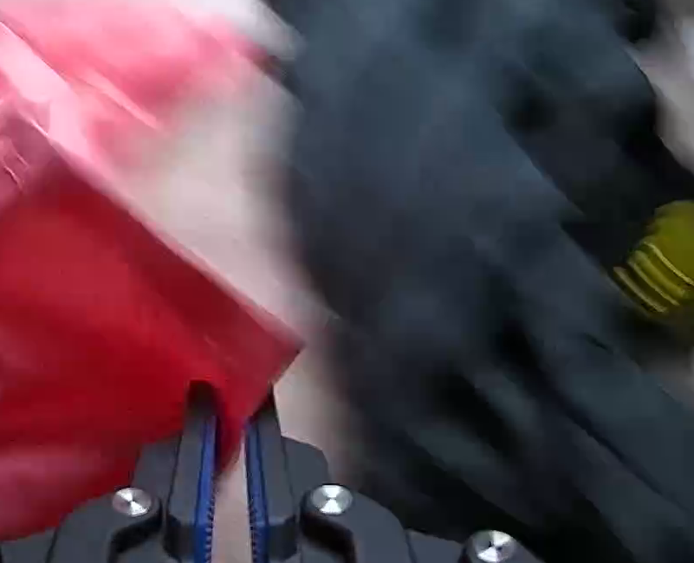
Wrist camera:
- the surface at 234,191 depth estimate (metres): 0.232
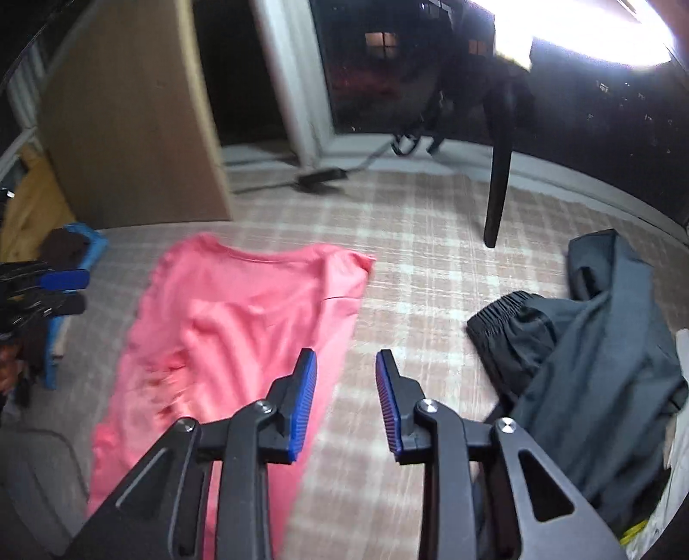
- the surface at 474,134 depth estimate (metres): 0.301
